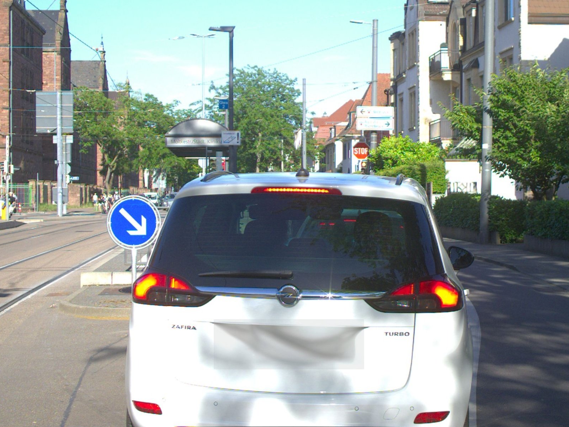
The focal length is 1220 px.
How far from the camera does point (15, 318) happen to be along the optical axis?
14.7m

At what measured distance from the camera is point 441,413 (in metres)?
5.74

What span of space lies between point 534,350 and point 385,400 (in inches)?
268

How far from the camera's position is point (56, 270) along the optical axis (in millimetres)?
23500

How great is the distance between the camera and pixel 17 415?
8.33 m

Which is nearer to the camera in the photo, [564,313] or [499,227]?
[564,313]

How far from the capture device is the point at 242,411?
5767 mm

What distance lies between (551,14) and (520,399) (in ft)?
138

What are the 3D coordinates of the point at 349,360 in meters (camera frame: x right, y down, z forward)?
(0.31, 0.71, 5.90)

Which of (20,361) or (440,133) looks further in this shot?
(440,133)

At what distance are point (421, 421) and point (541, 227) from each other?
25.4 meters

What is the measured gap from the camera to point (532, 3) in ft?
162

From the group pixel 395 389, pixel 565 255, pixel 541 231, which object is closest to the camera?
pixel 395 389

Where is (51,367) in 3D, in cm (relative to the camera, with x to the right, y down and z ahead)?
(-203, 133, 1064)

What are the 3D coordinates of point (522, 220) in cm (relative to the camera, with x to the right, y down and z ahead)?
(667, 18, 3409)

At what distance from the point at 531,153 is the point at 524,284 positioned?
13778mm

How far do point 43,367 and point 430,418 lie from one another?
18.4ft

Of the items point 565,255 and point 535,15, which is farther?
point 535,15

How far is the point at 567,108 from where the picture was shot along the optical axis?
3028 centimetres

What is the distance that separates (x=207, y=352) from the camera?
5.90 m

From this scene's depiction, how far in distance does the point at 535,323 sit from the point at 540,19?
3655 centimetres

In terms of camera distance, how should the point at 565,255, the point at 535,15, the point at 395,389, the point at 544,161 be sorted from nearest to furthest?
the point at 395,389 → the point at 565,255 → the point at 544,161 → the point at 535,15

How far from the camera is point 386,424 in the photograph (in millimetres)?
5730
